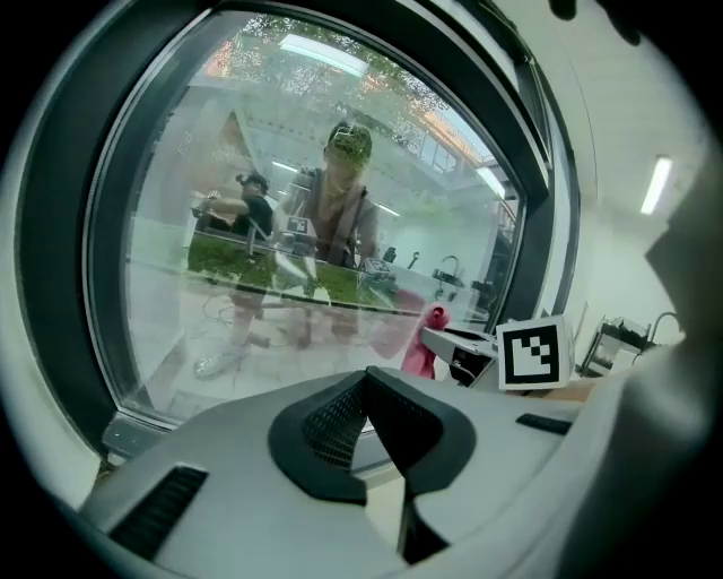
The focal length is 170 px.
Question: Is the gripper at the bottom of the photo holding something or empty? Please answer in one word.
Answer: Empty

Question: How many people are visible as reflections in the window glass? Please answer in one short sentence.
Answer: Two people are visible in the glass.

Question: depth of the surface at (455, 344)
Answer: 18.7 centimeters

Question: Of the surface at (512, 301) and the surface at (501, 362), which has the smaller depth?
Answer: the surface at (501, 362)

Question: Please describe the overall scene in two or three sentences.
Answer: A wide-angle camera mounted on a gripper faces a large, dark-framed window whose glass reflects people and a bright room with ceiling lights. Greenery also appears in the glass. To the right, a pink cloth is held near another device bearing a black-and-white square marker, with a white wall and a ceiling light behind it.

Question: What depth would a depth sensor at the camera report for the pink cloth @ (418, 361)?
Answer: 23.8 centimeters

